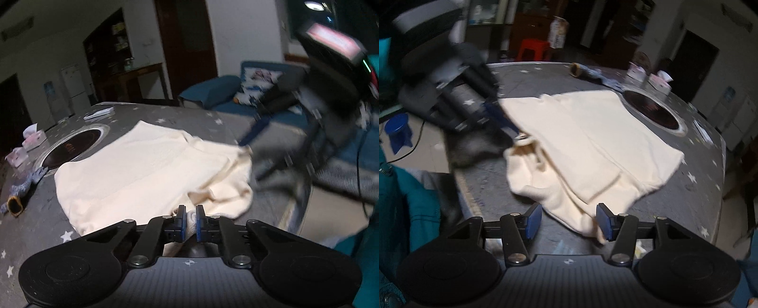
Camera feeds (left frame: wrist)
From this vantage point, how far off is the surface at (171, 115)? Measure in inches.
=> That's 19.6 in.
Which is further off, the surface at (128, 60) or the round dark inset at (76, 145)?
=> The more distant is the surface at (128, 60).
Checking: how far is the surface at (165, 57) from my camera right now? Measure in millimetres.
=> Roughly 2206 mm.
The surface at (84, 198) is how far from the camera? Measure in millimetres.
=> Maybe 238 mm.
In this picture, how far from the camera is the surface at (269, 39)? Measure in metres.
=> It's about 1.276 m away.
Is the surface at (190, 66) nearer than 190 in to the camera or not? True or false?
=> True.
